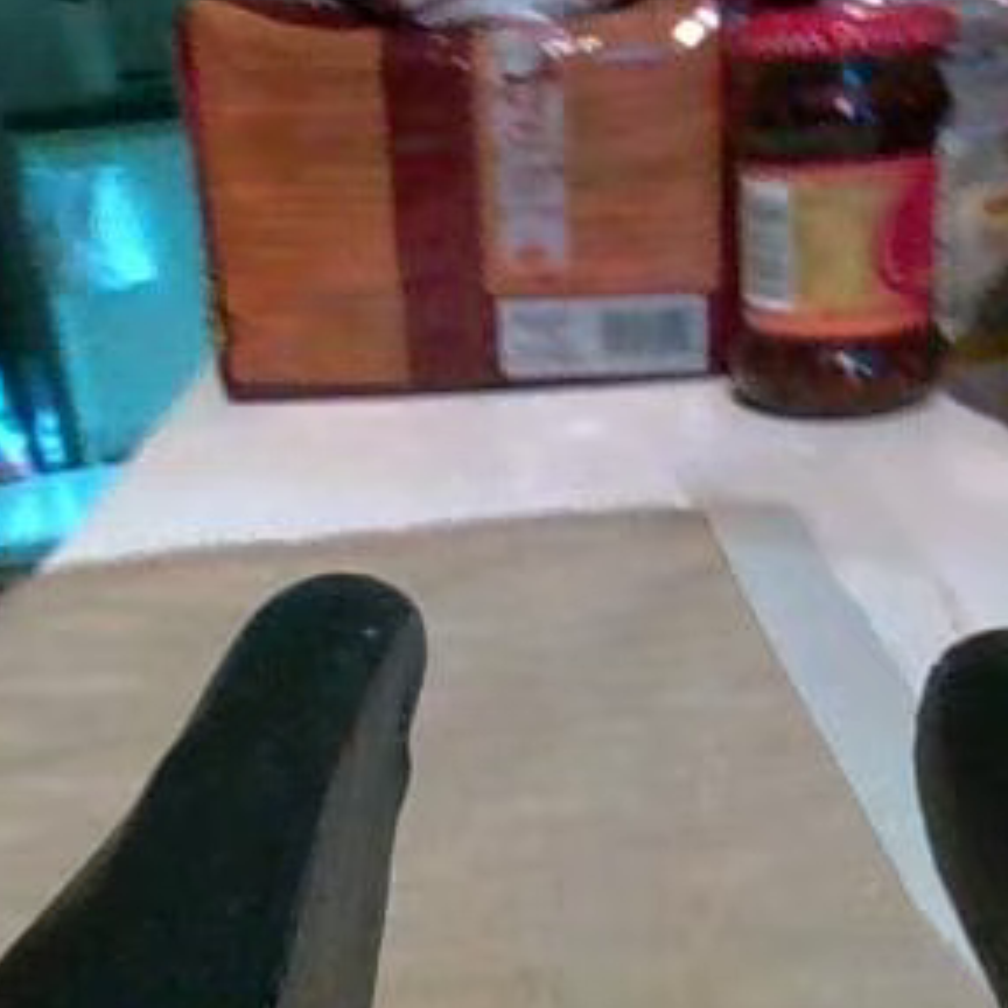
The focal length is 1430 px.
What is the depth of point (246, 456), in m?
0.411
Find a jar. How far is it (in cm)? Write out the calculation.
Position in the image: (838, 99)
Edges: (841, 1), (841, 414)
Size in pixels = 414 - 1 = 413 px
True size: about 11.0 cm
Depth = focal length * true size / size in pixels = 1430 * 11.0 / 413 = 38.1 cm
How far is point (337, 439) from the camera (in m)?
0.423
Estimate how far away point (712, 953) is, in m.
0.188
